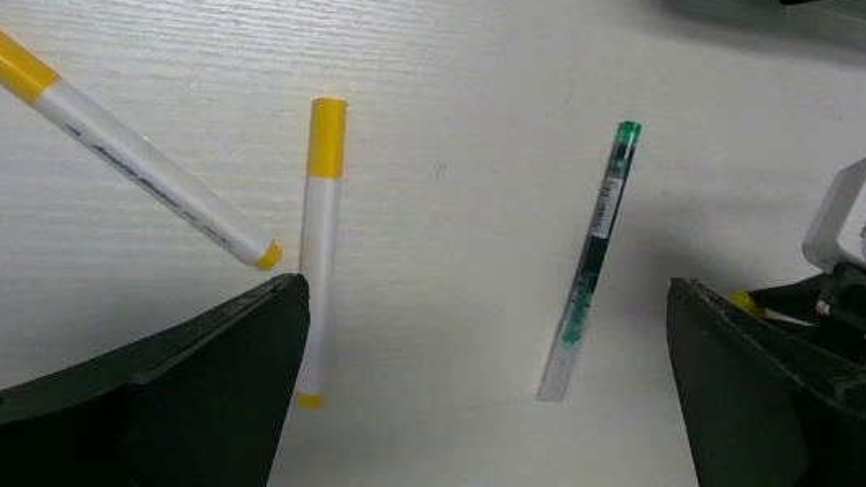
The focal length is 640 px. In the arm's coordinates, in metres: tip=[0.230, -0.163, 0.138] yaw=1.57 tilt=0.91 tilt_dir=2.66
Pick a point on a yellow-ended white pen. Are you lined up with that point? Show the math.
Yellow-ended white pen: at (23, 74)
Going straight down, the gripper lands at: (338, 230)
Offset right in the image ≈ -0.100 m
Offset up in the image ≈ 0.055 m
Image right, in the arm's axes = (cos(yaw), sin(yaw)) = (cos(1.57), sin(1.57)) = (0.001, 1.000)
Image up, in the arm's axes = (-sin(yaw), cos(yaw)) = (-1.000, 0.001)
Move = offset right × image right + offset up × image up = -0.100 × (0.001, 1.000) + 0.055 × (-1.000, 0.001) = (-0.055, -0.100) m
Target = tip + move = (0.230, -0.163) + (-0.055, -0.100) = (0.175, -0.263) m
Length of the move = √((-0.055)² + (-0.100)²) = 0.114 m
Lined up (within 0.02 m)? 0.114 ≥ 0.02, so no
